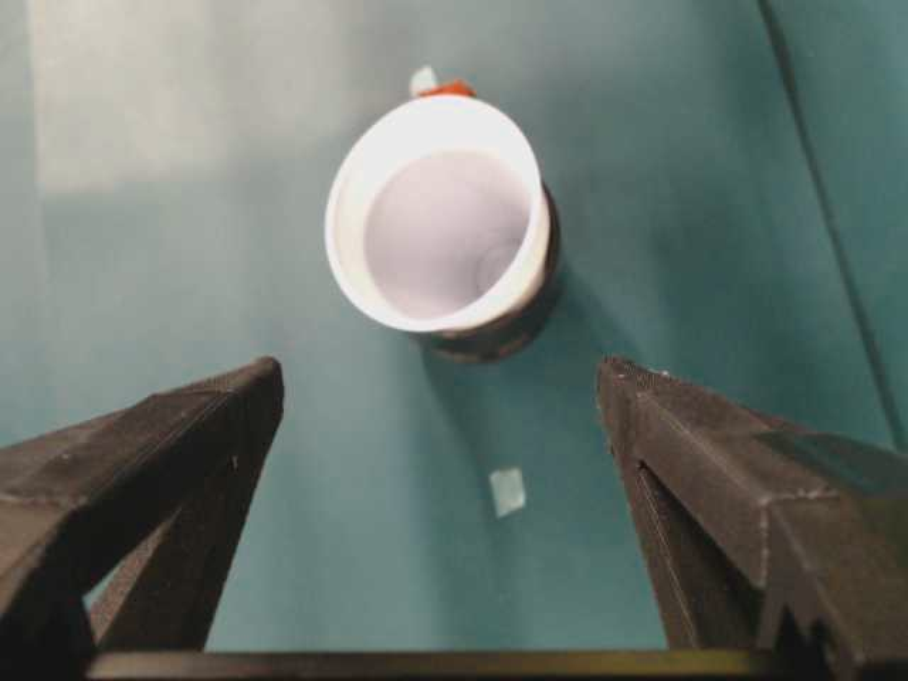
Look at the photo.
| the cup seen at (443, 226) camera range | 34.7 centimeters. |
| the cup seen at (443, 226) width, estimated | 8.2 centimeters. |
